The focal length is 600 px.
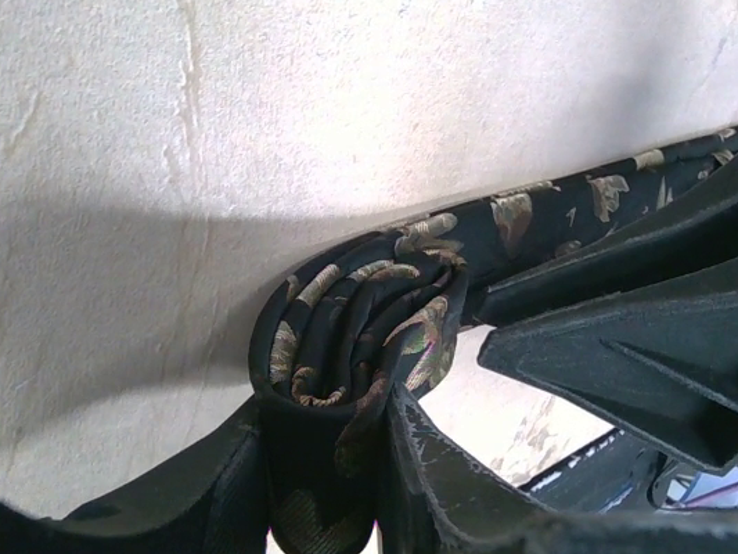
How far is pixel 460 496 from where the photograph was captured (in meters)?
0.08

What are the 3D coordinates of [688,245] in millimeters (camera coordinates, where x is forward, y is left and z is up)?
(182, -98, 9)

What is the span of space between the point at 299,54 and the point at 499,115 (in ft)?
0.28

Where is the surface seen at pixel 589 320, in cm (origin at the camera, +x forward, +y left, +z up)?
(16.7, -6.2, -1.2)

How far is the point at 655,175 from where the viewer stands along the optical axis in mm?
262

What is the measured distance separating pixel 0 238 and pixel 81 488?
6.9 cm

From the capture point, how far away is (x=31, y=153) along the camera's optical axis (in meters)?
0.12

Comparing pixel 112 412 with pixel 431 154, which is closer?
pixel 112 412

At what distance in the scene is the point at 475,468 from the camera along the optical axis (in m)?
0.09

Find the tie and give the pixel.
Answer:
(367, 316)

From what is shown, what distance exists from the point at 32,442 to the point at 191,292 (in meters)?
0.05

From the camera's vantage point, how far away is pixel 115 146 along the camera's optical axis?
0.13 m

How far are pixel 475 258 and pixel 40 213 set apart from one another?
0.13 metres

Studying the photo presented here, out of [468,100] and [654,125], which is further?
[654,125]

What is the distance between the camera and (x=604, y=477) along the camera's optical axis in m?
0.40

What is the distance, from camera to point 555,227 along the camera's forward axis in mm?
225

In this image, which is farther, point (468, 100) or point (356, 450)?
point (468, 100)

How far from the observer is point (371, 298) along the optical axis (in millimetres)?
156
